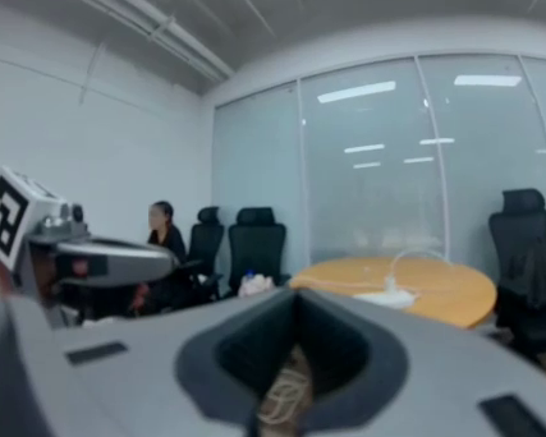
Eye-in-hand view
What depth would a depth sensor at the camera report for the surface at 307,215?
=> 5.2 feet.
What's the distance from my viewpoint to the surface at 343,122?
=> 4.5 feet.
Tell me how far into the scene the surface at 197,299 sits, measured from the camera.
=> 5.0 feet.
Tell me how far it is between the surface at 287,33 and the surface at 446,159.
=> 6.7 feet.
Are the camera and the surface at 253,77 separated by more than 3 feet? Return a boolean.
=> True
I'd like to know which is nearer the camera: the surface at 446,159 or the surface at 165,54.
=> The surface at 446,159.
What depth does the camera see the surface at 287,33 at?
=> 5.1 feet.
